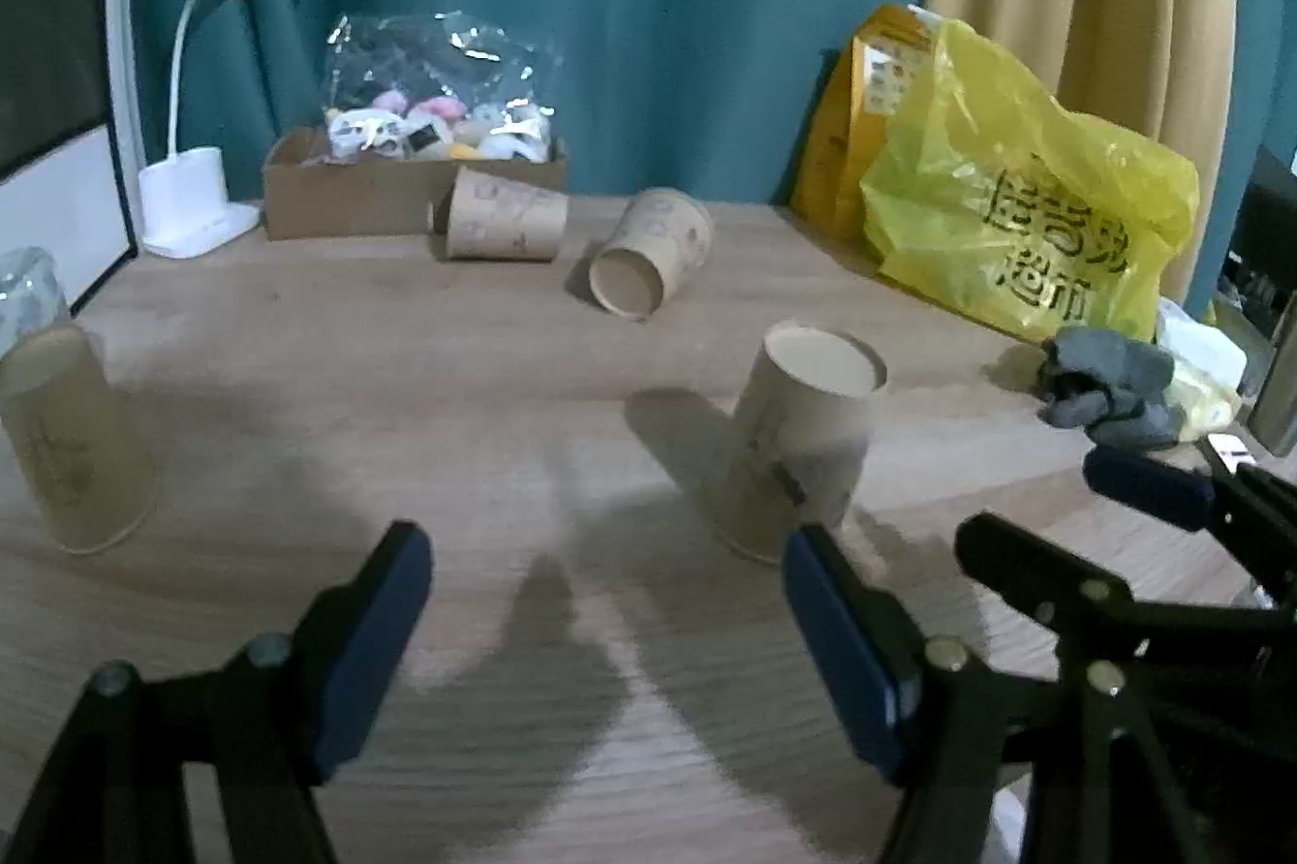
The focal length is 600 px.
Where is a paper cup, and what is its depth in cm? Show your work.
Location: (662, 238)
Opposite edges: (614, 231), (687, 278)
Size in pixels = √((687 − 614)² + (278 − 231)²) = 87 px
Real size ≈ 5.5 cm
Depth = focal length × real size / size in pixels = 600 × 5.5 / 87 = 37.9 cm
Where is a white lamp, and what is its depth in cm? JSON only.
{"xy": [188, 212], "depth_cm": 41.6}
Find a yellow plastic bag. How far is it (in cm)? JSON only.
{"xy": [1022, 212], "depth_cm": 41.2}
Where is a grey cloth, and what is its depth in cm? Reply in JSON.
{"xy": [1102, 383], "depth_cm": 30.7}
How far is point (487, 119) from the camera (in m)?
0.486
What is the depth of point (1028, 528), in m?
0.254
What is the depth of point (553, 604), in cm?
20.9
